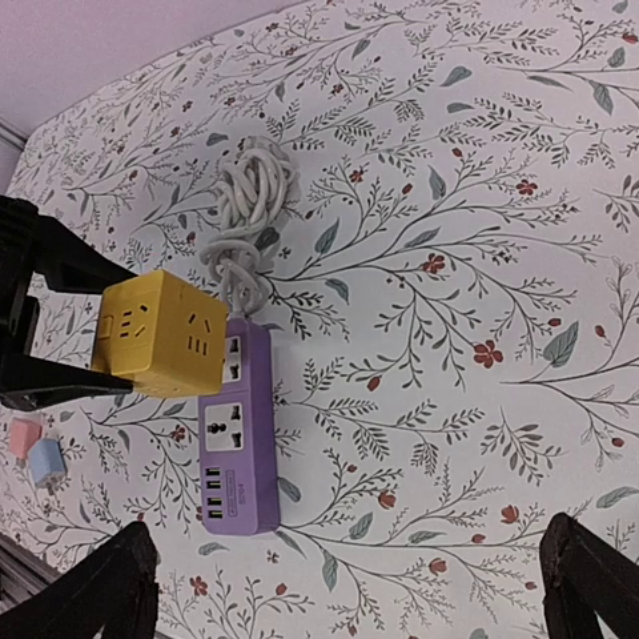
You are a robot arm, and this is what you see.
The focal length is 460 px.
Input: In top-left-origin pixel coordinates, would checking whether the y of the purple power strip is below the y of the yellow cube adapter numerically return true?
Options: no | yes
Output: no
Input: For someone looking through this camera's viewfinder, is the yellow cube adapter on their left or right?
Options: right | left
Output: left
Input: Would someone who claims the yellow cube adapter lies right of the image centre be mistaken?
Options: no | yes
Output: yes
